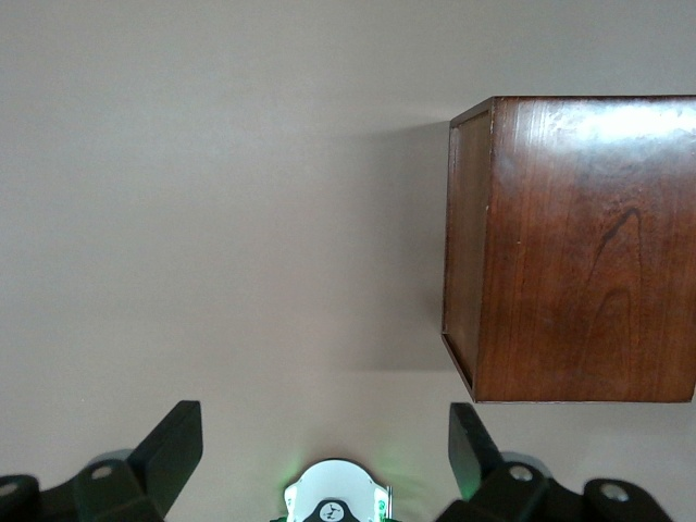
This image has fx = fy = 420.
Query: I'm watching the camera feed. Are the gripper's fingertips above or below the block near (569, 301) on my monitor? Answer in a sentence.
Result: The gripper's fingertips appear below the block near (569, 301) in the image.
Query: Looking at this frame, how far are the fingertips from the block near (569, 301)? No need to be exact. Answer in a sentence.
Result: The gap from the gripper tips to the block is around 40 cm.
